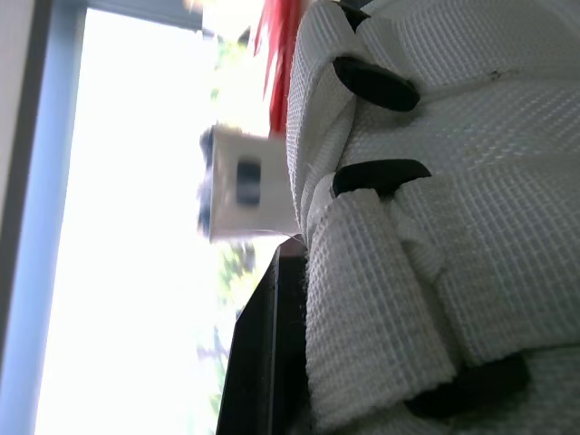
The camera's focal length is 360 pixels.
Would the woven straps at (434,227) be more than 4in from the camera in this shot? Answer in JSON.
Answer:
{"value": false}
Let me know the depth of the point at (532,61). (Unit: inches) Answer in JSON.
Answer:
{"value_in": 2.7}
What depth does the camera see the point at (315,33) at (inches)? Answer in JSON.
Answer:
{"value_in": 2.7}
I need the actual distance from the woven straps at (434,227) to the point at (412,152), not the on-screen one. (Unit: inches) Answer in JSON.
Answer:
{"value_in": 0.7}
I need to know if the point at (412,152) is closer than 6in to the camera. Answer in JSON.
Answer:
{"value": true}
